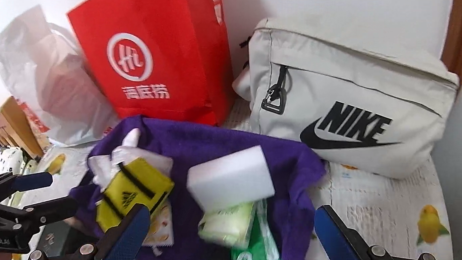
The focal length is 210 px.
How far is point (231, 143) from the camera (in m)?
0.31
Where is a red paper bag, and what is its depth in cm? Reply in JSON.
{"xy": [153, 37], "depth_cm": 22.6}
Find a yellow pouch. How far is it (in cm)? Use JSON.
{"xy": [137, 183], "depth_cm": 23.5}
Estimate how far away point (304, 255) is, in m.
0.19
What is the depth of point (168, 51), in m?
0.24
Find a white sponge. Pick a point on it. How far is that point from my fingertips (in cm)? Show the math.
Where the fingertips would meet: at (234, 205), depth ≈ 12.9 cm
White sponge: at (232, 179), depth ≈ 20.2 cm
Forward = object depth - fingertip depth = 20.2 - 12.9 = 7.3 cm
Right of the fingertips ≈ -0.1 cm
Down from the fingertips ≈ -0.6 cm
Distance = √(forward² + right² + down²) = √(7.3² + (-0.1)² + (-0.6)²) = 7.3 cm
